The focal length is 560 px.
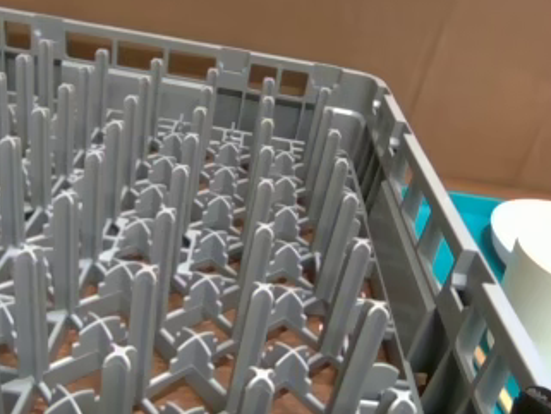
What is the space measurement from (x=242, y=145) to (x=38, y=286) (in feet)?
1.075

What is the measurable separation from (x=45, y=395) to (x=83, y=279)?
9.4cm

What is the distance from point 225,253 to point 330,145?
116 millimetres

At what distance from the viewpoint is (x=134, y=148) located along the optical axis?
485 mm

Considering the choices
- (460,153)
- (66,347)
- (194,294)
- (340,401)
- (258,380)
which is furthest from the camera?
(460,153)

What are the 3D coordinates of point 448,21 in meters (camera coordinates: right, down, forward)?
(0.172, -0.184, 0.566)

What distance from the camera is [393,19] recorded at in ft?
1.855

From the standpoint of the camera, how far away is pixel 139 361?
0.276 meters

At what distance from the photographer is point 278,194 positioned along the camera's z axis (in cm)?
48.0

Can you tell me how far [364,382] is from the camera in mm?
272

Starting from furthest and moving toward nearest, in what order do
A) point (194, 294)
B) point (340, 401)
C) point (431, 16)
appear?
point (431, 16), point (194, 294), point (340, 401)

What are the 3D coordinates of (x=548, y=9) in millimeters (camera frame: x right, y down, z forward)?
(266, -193, 560)

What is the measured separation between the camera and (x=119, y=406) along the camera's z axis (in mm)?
207

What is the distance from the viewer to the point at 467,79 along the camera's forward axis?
1.958ft

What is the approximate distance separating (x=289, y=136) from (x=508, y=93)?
237mm

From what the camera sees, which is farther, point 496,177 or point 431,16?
point 496,177

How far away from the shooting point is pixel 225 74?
1.855 feet

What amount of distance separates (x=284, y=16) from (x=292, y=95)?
0.259 ft

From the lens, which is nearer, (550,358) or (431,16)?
(550,358)

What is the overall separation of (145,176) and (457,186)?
0.358 metres

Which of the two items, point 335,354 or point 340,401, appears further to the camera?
point 335,354

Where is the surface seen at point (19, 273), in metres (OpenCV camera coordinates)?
(-0.120, 0.031, 0.253)

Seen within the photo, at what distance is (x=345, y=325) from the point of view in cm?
33.4
